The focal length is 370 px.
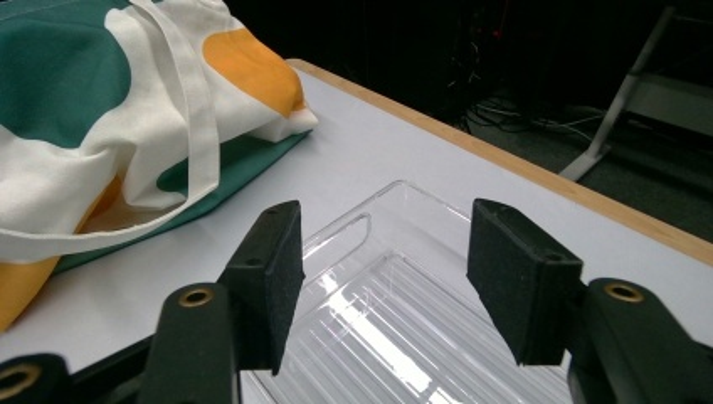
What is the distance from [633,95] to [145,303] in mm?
1708

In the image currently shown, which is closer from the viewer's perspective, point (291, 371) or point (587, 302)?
point (587, 302)

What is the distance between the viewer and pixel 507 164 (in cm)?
42.7

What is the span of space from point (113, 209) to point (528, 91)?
6.168ft

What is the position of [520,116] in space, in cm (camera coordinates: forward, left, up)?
(181.7, -82.1, 42.2)

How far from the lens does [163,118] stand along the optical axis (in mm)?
271

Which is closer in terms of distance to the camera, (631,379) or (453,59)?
(631,379)

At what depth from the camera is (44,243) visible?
232mm

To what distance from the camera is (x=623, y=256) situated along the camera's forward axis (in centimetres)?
32.1

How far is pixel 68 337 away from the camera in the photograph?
256 mm

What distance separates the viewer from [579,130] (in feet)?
5.722

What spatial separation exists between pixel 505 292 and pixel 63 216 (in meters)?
0.291

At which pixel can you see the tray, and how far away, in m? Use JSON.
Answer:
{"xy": [396, 310], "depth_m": 0.279}

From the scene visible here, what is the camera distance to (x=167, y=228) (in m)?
0.329

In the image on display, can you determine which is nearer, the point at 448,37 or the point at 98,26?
the point at 98,26

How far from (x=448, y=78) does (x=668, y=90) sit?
2.626ft

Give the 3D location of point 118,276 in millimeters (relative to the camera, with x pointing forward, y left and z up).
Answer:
(295, 193, -61)

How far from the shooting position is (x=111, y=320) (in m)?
0.267
